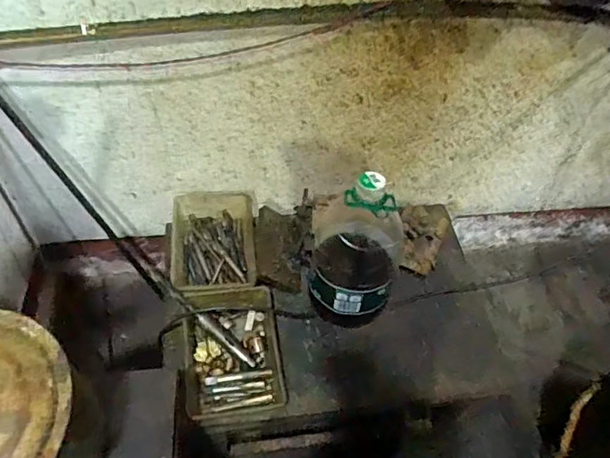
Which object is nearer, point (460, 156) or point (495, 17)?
point (495, 17)

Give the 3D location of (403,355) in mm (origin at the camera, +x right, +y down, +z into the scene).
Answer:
(212, 273, 1101)

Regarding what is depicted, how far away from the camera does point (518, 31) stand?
1054 mm

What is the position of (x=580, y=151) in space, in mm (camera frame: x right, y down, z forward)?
(765, -217, 1418)

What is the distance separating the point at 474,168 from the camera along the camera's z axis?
1428mm

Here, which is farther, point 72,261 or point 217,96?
point 72,261

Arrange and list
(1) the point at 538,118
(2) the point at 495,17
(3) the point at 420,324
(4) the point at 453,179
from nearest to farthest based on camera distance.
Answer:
(2) the point at 495,17 < (3) the point at 420,324 < (1) the point at 538,118 < (4) the point at 453,179

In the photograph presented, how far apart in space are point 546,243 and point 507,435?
0.696m

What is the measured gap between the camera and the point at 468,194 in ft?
5.000

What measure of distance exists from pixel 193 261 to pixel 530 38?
2.852 ft

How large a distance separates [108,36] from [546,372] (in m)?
1.493

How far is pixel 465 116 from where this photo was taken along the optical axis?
4.133 feet

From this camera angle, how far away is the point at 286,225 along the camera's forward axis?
1.155 metres

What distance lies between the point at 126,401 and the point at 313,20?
73.6 cm

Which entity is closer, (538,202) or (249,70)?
(249,70)

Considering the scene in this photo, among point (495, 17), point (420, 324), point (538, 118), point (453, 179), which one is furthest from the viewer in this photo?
point (453, 179)

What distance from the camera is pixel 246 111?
3.710 feet

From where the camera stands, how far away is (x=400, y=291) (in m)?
1.132

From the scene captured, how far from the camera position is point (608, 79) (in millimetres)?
1185

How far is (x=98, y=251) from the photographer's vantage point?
1510mm

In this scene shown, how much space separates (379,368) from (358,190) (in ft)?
1.494

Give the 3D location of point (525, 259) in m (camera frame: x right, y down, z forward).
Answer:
(0.794, 0.110, 1.832)

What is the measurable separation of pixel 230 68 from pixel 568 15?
0.686 meters
